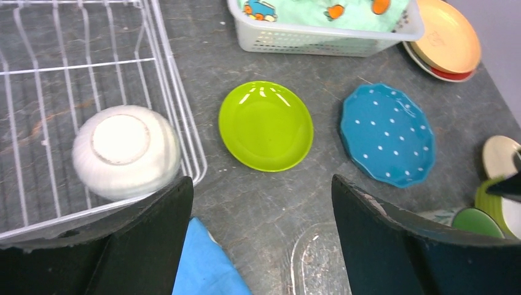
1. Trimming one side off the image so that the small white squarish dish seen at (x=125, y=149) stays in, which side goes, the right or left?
Right
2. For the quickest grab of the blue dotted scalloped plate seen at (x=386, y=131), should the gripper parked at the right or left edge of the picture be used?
Right
